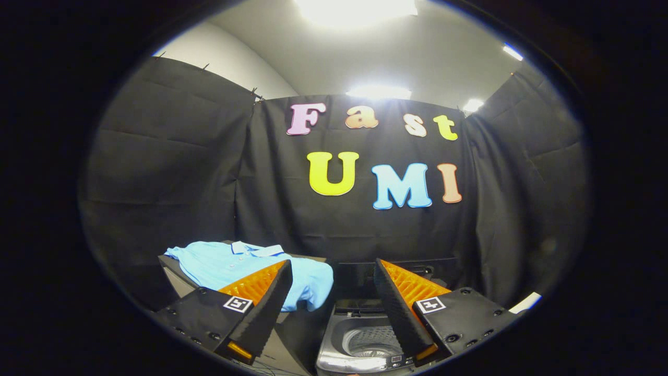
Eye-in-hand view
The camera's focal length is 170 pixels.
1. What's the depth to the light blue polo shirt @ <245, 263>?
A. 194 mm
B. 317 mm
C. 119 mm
B
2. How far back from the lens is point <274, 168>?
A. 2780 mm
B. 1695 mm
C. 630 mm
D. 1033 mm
D
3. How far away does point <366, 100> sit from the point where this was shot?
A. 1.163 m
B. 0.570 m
A
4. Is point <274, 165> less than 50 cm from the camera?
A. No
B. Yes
A
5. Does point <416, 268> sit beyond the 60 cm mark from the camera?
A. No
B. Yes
A
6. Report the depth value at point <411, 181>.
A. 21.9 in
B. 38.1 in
B
